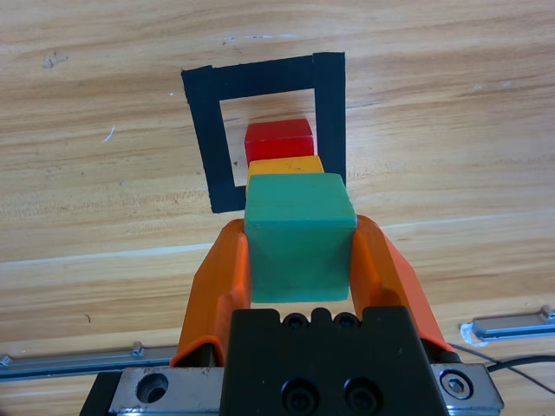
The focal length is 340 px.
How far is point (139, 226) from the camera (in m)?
0.268
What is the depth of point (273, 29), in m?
0.203
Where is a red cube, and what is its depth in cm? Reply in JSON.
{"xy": [288, 138], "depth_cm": 19.4}
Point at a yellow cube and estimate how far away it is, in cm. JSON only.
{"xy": [305, 164], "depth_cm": 18.8}
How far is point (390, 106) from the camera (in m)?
0.225
